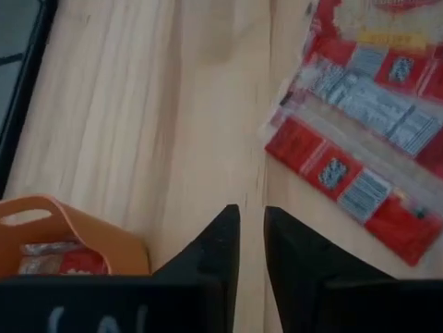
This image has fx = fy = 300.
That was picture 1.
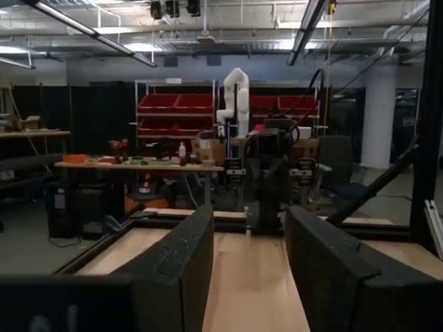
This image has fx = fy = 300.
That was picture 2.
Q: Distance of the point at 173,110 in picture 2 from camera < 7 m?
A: yep
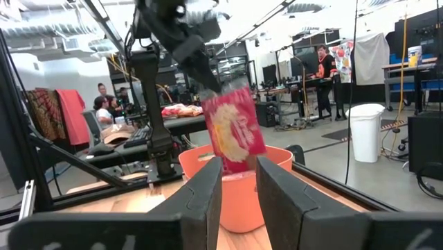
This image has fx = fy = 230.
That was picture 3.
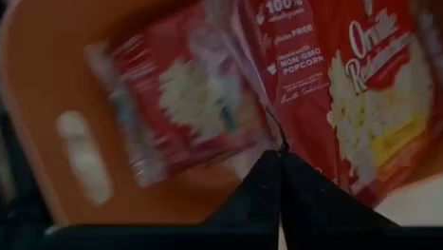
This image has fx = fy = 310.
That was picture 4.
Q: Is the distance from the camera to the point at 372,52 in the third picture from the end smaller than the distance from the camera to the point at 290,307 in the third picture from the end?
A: nope
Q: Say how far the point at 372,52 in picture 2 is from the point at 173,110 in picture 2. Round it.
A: Estimated: 3.45 m.
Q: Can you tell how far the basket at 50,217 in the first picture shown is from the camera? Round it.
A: 0.28 m.
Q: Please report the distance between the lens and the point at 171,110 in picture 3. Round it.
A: 1.21 m, roughly.
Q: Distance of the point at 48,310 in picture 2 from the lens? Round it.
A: 0.03 m, roughly.
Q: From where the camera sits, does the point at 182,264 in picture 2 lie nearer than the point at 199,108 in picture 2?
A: yep
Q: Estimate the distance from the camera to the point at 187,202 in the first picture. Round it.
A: Around 0.32 m.
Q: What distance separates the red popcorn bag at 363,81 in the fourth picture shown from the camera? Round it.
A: Approximately 0.18 m.
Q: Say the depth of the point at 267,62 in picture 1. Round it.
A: The point at 267,62 in picture 1 sits about 0.34 m away.
